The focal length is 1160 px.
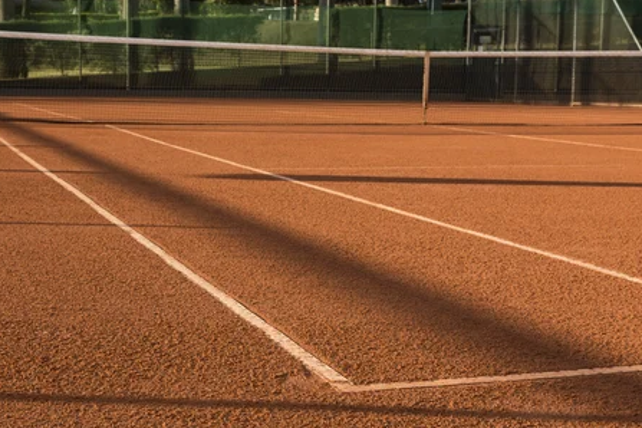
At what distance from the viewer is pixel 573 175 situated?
11039 millimetres

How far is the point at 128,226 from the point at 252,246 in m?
1.06

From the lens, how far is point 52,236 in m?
7.00

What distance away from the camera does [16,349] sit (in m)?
4.35

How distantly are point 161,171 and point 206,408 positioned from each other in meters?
7.27

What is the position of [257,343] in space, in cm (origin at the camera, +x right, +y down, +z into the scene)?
(-25, 51, 451)

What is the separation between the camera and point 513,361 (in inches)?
169

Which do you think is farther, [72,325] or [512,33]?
[512,33]

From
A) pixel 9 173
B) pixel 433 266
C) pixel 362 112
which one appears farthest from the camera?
pixel 362 112

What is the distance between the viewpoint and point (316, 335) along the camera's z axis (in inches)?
183

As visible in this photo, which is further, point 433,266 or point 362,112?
point 362,112

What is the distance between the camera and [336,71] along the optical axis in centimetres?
3260

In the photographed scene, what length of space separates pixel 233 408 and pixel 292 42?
28.8 metres

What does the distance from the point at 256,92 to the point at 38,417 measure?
27.8 meters

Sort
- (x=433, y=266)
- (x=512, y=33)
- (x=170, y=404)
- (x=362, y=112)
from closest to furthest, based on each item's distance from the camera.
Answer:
(x=170, y=404), (x=433, y=266), (x=362, y=112), (x=512, y=33)

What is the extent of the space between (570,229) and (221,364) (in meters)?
3.94

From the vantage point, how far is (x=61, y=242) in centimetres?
680

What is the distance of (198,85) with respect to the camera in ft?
101

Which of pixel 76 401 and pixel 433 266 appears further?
pixel 433 266

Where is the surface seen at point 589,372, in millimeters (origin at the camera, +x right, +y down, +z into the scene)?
(956, 565, 4150)

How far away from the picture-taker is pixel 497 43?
30.6m

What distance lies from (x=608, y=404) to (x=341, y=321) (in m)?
1.42

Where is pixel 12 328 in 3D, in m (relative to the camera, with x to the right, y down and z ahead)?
(-1.25, 0.46, 4.69)
